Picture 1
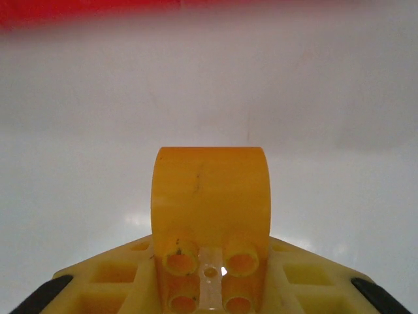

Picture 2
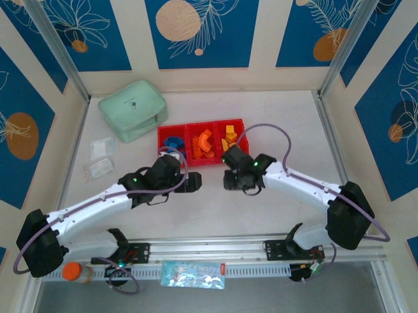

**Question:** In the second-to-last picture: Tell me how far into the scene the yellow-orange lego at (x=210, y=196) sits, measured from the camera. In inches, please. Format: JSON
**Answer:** {"answer_in": 2.8}

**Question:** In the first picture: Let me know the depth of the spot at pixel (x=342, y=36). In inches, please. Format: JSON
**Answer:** {"answer_in": 6.1}

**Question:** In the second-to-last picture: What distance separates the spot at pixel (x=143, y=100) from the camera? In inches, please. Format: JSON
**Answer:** {"answer_in": 7.4}

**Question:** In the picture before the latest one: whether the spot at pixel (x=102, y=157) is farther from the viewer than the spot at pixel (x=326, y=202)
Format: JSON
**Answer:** {"answer": true}

